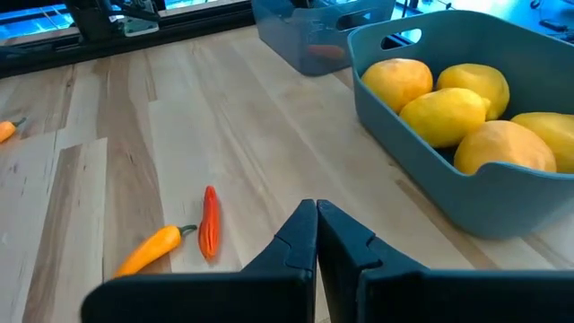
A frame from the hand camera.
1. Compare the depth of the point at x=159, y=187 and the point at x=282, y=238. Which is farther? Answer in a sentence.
That would be the point at x=159, y=187.
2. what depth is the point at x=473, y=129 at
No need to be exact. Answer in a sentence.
Its depth is about 21 centimetres.
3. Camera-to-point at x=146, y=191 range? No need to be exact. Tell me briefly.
Maybe 24 centimetres.
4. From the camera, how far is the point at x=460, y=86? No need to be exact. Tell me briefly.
25 centimetres from the camera.
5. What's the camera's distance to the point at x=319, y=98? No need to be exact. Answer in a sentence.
The point at x=319, y=98 sits about 33 centimetres away.
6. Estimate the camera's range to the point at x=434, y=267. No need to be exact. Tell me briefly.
About 18 centimetres.
